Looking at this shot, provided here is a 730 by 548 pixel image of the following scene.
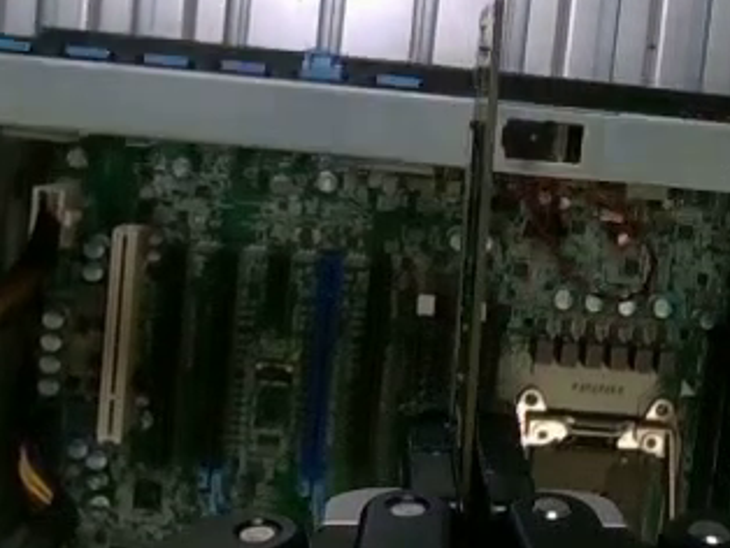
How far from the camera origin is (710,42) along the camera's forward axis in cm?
37.8

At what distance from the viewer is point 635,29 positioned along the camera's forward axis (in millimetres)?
377

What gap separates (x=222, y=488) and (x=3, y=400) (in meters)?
0.093

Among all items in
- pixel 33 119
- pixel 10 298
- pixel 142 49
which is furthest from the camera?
pixel 142 49

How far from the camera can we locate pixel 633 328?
1.256ft

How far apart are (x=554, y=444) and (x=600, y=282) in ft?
0.231

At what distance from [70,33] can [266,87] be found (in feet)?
0.607

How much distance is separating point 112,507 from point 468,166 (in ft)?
0.814

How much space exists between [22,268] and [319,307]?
0.120 m

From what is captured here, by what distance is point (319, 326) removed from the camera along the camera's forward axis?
380 mm

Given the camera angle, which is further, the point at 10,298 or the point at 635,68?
the point at 635,68

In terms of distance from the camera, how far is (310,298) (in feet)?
1.242

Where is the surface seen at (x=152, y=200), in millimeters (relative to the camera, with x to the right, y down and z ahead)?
(-86, -30, 370)

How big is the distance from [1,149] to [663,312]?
266mm

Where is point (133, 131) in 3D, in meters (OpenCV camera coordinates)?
(-0.055, -0.034, 0.216)

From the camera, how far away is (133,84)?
0.214m

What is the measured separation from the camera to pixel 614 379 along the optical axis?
1.269ft

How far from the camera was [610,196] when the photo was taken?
1.225 ft

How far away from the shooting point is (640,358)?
14.94 inches

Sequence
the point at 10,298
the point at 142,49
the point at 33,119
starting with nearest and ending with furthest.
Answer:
the point at 33,119 → the point at 10,298 → the point at 142,49

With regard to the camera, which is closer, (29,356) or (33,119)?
(33,119)

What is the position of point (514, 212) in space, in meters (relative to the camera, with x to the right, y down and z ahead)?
(0.061, -0.026, 0.374)

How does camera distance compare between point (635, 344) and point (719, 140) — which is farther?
point (635, 344)
